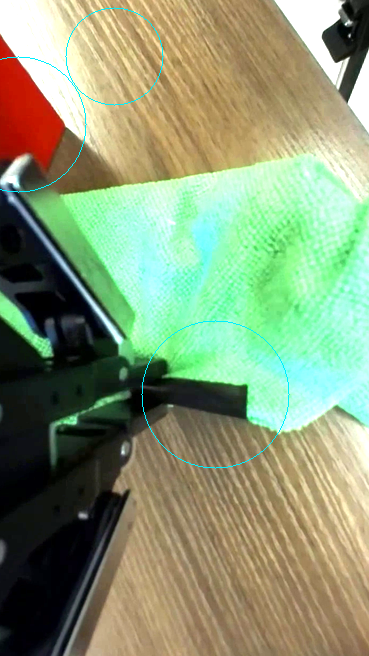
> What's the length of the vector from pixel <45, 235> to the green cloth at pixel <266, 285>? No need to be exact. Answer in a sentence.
Pixel <45, 235> and the green cloth at pixel <266, 285> sit about 92 millimeters from each other.
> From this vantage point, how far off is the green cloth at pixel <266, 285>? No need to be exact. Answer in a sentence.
The green cloth at pixel <266, 285> appears at a camera distance of 155 millimeters.
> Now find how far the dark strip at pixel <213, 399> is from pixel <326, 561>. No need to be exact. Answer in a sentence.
distance from pixel <326, 561> to the dark strip at pixel <213, 399> is roughly 91 millimeters
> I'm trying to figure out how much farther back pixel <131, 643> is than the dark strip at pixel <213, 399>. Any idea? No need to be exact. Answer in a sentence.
Along the viewing axis, pixel <131, 643> lies beyond the dark strip at pixel <213, 399> by 30 millimeters.
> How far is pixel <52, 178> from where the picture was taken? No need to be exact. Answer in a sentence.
Pixel <52, 178> is at a depth of 211 millimeters.
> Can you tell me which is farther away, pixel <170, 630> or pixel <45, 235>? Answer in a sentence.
Of pixel <170, 630> and pixel <45, 235>, the more distant from the viewpoint is pixel <170, 630>.
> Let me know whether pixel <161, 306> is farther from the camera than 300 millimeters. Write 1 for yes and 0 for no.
0
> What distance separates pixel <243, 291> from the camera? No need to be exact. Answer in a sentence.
The distance between the lens and pixel <243, 291> is 162 millimeters.
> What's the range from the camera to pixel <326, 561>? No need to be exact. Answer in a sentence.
Pixel <326, 561> is at a depth of 169 millimeters.
